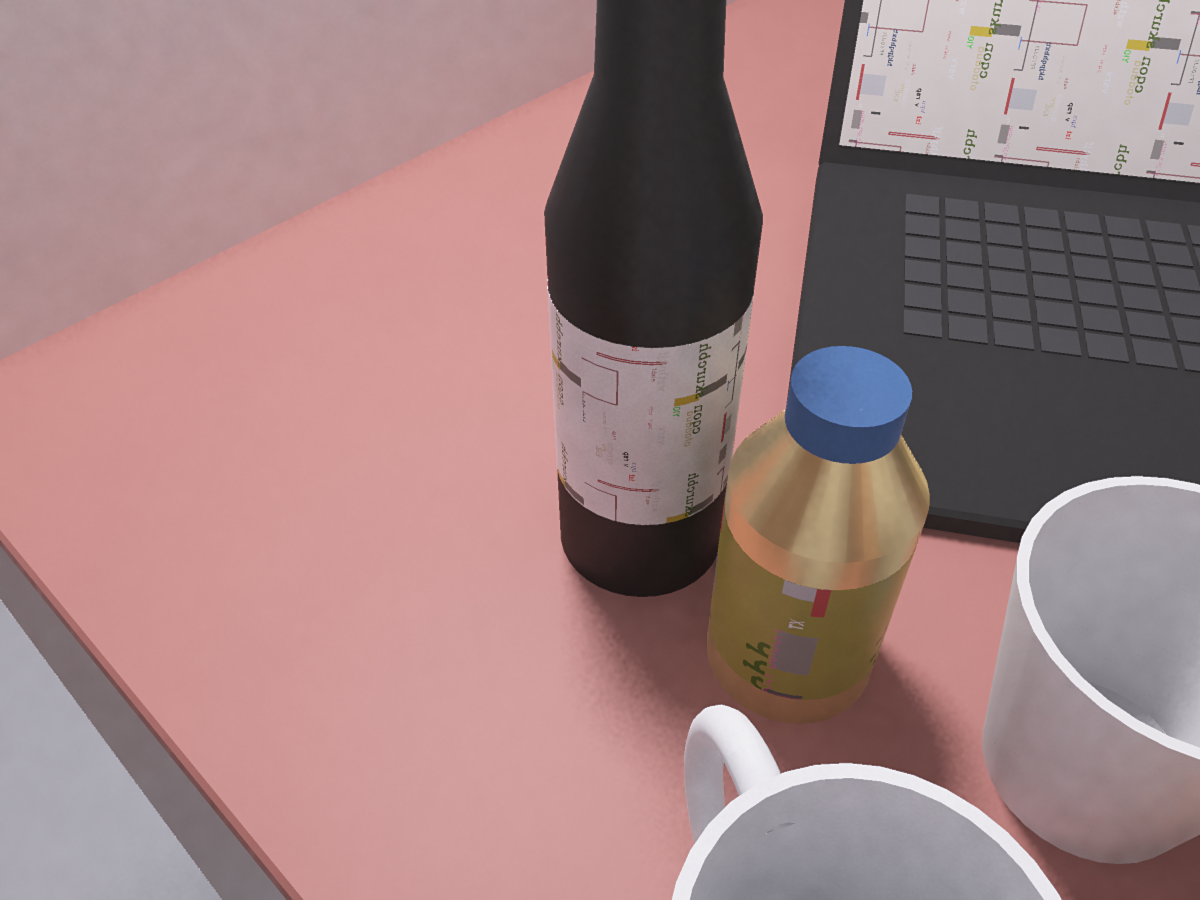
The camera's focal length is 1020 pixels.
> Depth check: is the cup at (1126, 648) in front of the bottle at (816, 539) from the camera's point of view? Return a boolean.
False
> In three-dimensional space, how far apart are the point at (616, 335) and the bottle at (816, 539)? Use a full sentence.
distance from the point at (616, 335) to the bottle at (816, 539) is roughly 7.5 centimetres
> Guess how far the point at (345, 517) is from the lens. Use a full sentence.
In camera coordinates, the point at (345, 517) has a depth of 38.4 centimetres.
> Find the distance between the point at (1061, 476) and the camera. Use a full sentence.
The distance between the lens and the point at (1061, 476) is 38.1 centimetres.
